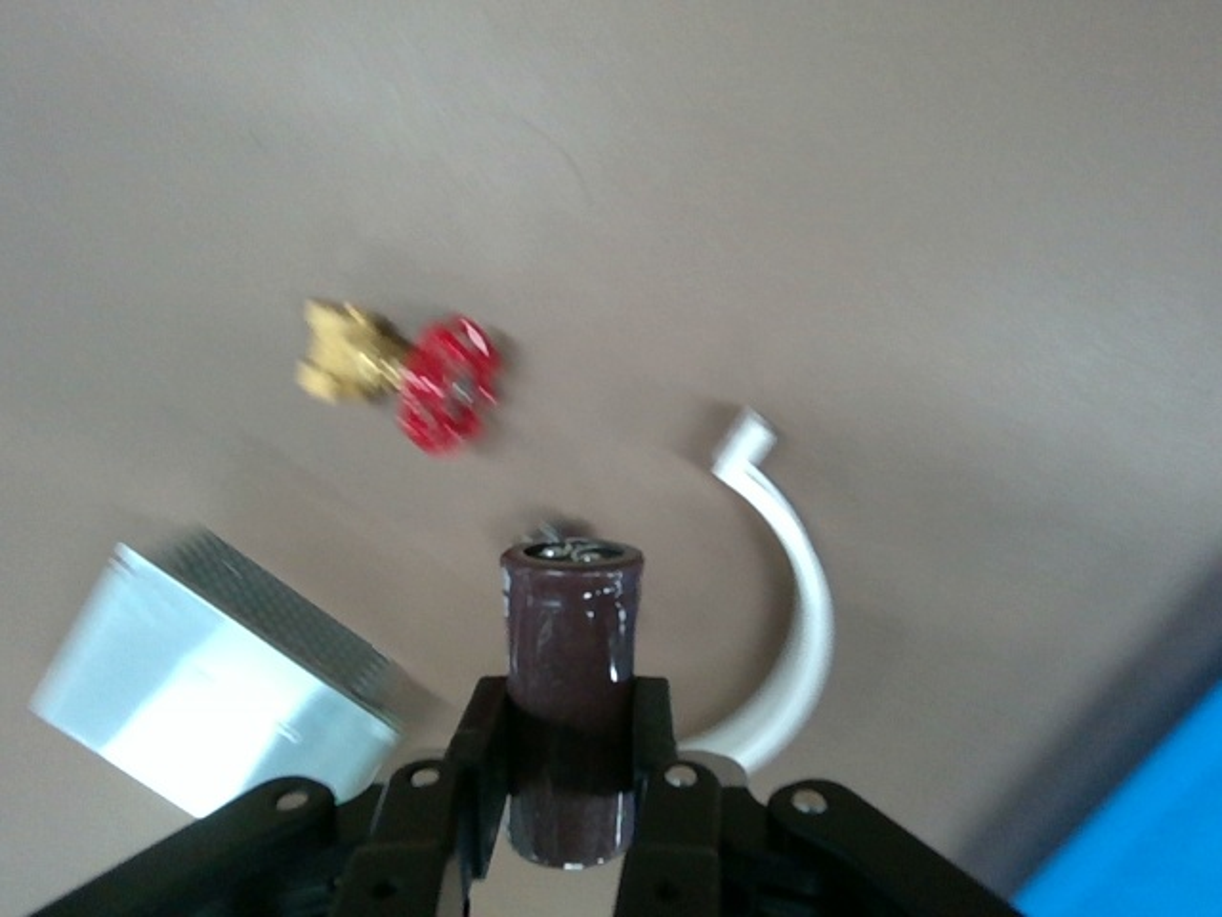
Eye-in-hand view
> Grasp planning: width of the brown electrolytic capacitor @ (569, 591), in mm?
around 23 millimetres
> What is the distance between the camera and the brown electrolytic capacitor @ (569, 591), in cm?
around 14.0 centimetres
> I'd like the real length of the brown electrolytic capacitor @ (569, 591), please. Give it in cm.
around 6.5 centimetres
